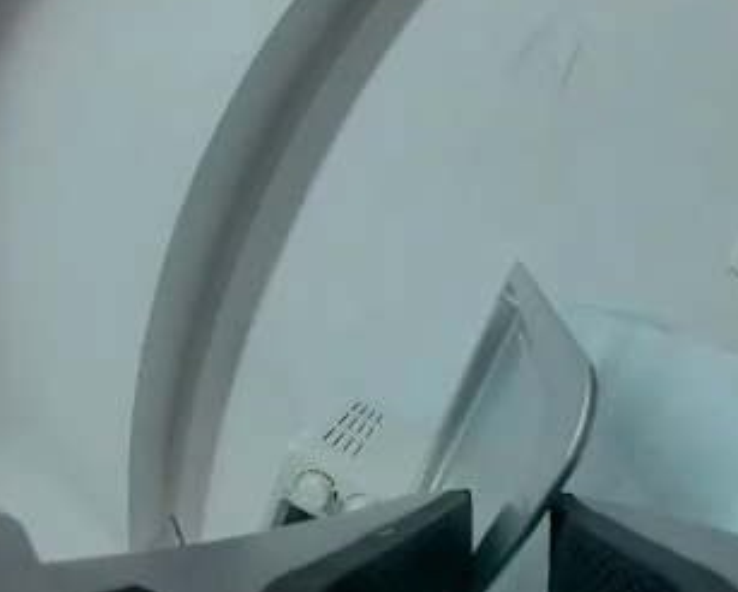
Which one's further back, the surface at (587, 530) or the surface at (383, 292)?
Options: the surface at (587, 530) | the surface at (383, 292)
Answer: the surface at (383, 292)
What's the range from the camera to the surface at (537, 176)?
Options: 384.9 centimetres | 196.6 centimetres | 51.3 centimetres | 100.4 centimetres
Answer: 51.3 centimetres
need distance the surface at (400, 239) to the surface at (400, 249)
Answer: 1.6 centimetres
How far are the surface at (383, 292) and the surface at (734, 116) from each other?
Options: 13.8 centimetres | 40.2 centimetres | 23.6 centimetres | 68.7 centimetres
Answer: 68.7 centimetres
